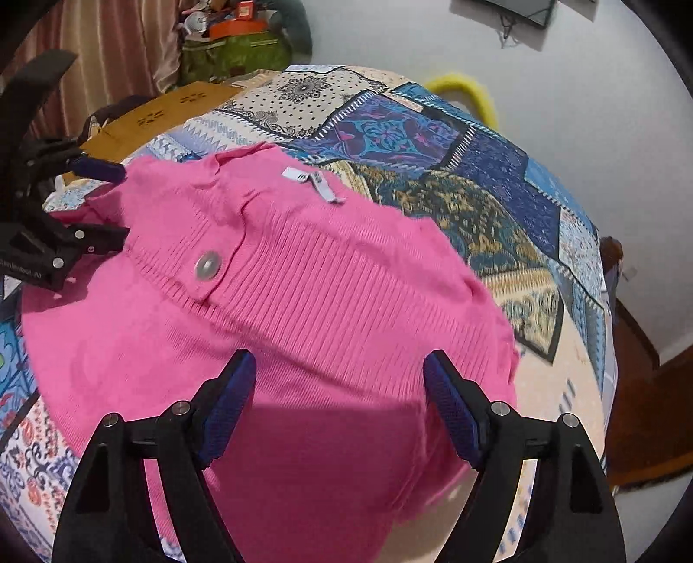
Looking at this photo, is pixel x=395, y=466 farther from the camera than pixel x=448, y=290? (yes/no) No.
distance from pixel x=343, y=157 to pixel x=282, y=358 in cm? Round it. 28 cm.
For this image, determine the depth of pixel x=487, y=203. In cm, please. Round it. 22 cm.
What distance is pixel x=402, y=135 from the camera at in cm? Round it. 36 cm.
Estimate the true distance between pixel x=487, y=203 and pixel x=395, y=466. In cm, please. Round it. 23 cm.
